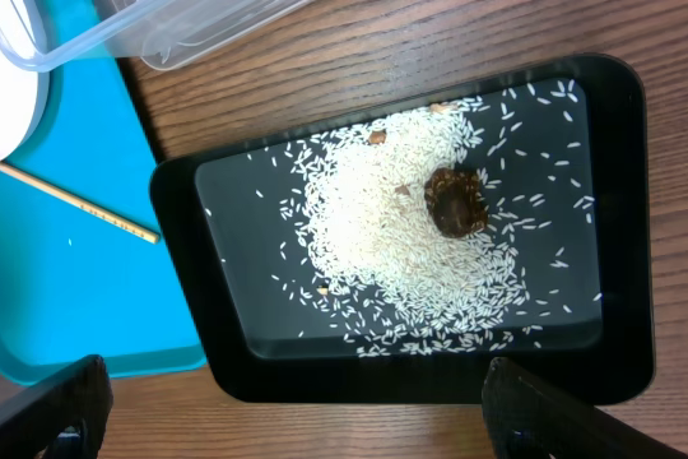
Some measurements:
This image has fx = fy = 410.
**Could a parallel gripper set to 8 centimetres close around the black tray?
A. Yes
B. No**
B. No

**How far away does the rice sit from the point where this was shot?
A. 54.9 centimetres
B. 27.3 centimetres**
B. 27.3 centimetres

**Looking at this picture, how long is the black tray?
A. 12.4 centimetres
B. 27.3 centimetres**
B. 27.3 centimetres

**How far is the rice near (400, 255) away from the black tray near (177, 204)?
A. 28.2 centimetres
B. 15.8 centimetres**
B. 15.8 centimetres

